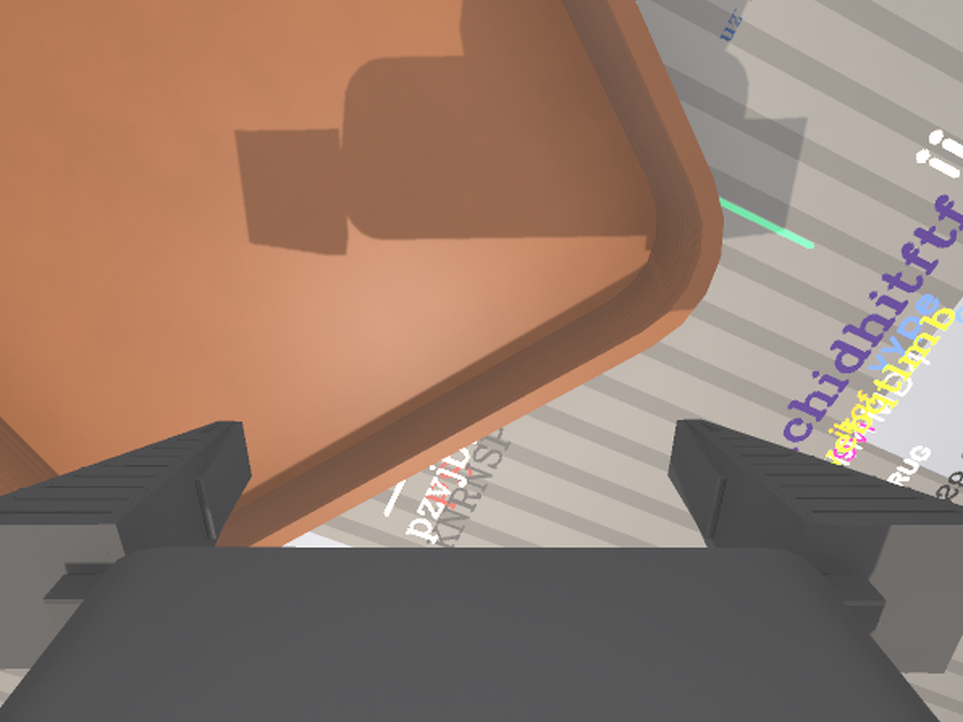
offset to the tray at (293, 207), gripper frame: 68 mm left, 42 mm up, 110 mm forward
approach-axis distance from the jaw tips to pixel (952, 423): 112 mm
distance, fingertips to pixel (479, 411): 80 mm
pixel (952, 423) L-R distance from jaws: 237 mm right
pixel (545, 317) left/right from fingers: 39 mm right
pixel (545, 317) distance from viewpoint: 235 mm
